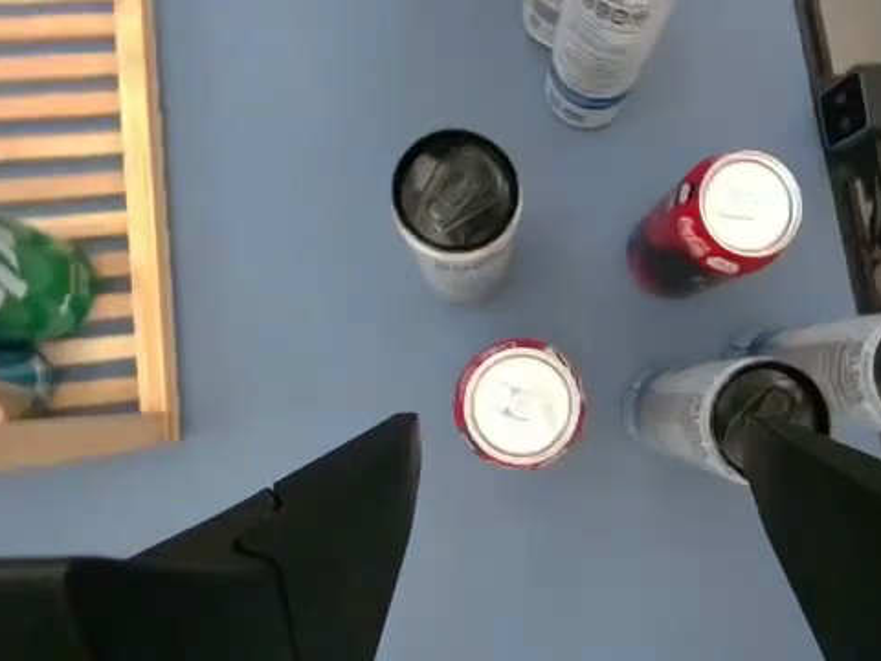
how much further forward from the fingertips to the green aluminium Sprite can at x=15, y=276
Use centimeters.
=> About 19.2 cm, forward only.
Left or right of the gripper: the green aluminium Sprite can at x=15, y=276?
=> left
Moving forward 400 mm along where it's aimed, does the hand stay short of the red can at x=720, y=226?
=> Nope
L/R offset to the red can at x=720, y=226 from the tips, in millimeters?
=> Estimate: 85 mm right.
